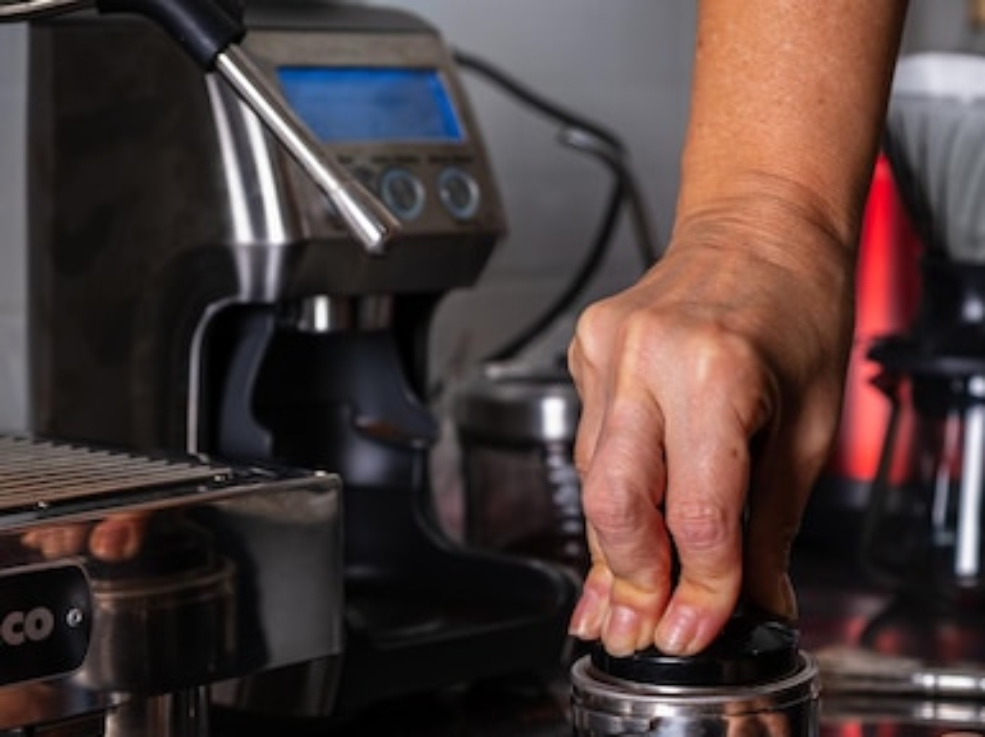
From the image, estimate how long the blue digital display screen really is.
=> 0.2 feet.
